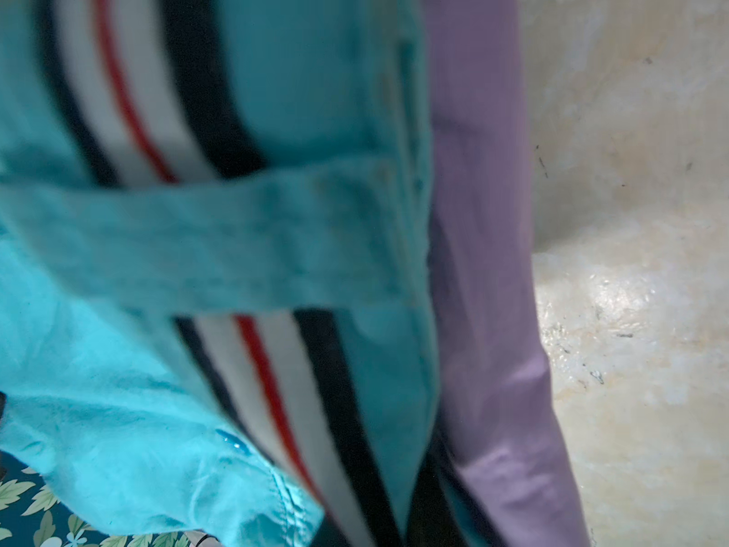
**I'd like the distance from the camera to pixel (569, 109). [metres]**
0.151 m.

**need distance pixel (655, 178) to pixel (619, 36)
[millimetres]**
66 mm.

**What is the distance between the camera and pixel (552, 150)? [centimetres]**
16.1 cm.

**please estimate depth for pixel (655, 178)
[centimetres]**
14.9 cm.

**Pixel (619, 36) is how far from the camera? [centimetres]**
13.3 cm.

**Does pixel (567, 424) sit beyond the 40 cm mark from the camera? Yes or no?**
No.

